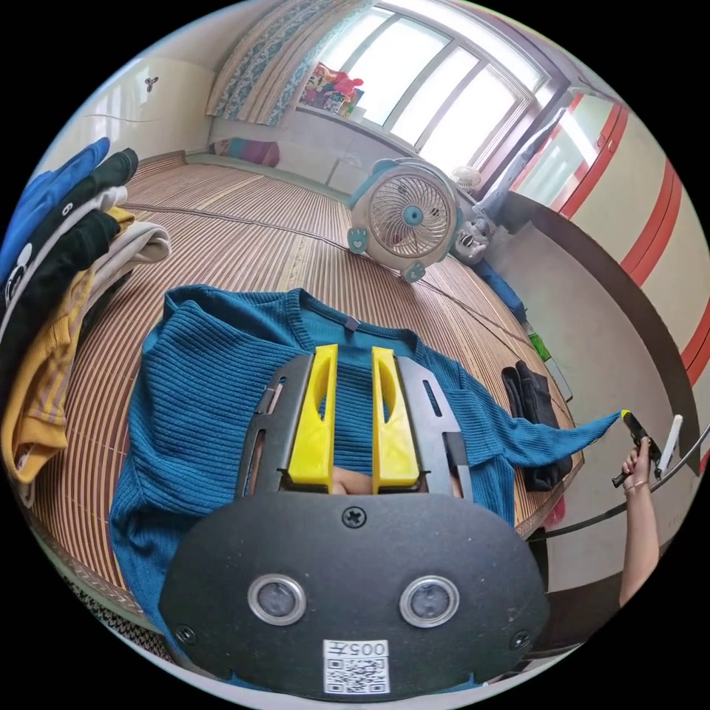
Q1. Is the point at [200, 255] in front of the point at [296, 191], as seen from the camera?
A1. yes

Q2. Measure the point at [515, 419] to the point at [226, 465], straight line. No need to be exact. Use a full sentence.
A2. Going straight from the point at [515, 419] to the point at [226, 465] covers 555 mm.

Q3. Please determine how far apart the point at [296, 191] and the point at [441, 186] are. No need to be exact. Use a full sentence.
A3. The actual distance between the point at [296, 191] and the point at [441, 186] is close to 674 mm.

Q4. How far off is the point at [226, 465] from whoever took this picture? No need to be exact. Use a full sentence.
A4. The z-distance from the camera to the point at [226, 465] is 143 mm.

